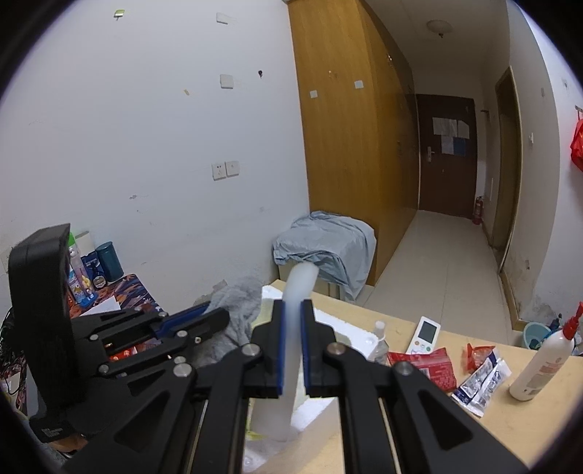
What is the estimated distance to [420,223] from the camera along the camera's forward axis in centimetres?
284.4

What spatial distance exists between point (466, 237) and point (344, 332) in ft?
10.10

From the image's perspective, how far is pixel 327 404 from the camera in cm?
14.2

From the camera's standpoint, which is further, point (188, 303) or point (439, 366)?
point (188, 303)

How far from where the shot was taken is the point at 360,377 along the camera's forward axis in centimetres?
6.1

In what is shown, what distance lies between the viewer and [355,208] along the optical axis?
1.57 m

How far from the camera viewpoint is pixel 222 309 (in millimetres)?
169

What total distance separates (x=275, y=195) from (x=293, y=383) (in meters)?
1.44

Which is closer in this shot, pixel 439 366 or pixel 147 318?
pixel 147 318

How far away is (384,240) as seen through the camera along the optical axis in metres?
1.72

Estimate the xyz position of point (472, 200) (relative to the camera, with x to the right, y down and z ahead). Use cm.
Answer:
(297.5, -78.2, 272.1)

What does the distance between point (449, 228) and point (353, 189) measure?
2.11 metres

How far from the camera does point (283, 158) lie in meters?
1.45

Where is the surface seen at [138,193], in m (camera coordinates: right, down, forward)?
(-0.663, -0.235, 0.777)

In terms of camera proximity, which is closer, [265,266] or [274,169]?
[274,169]

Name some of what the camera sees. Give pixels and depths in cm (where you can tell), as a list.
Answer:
- remote [426,335]: 34.0 cm
- light wooden table [499,424]
- white pump bottle [542,361]

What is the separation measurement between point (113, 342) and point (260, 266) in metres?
1.38

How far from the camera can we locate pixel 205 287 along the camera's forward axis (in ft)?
3.80
